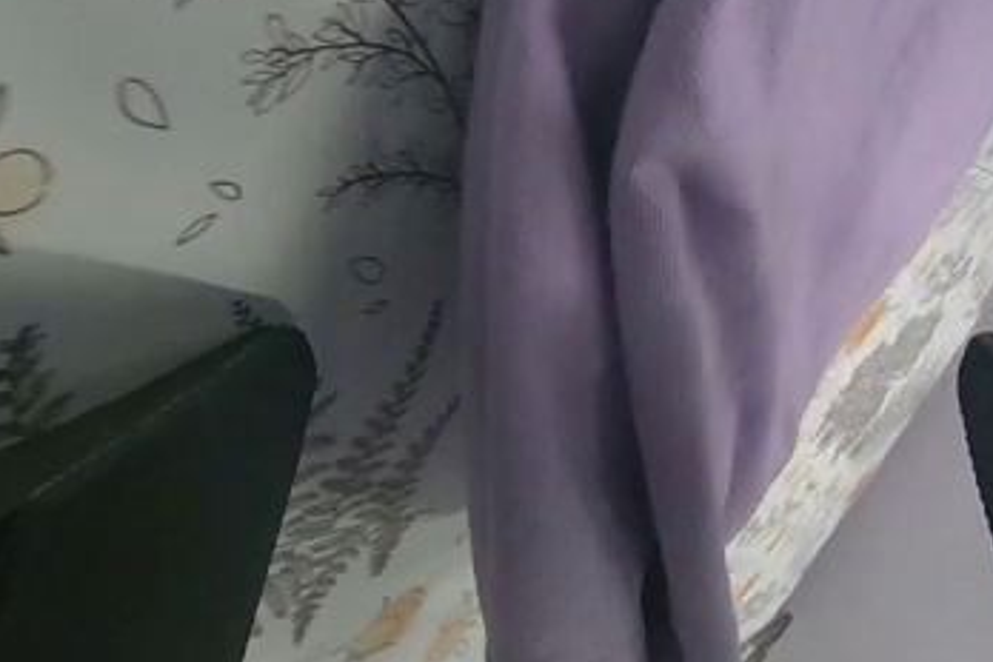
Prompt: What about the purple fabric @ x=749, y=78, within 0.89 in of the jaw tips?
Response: no

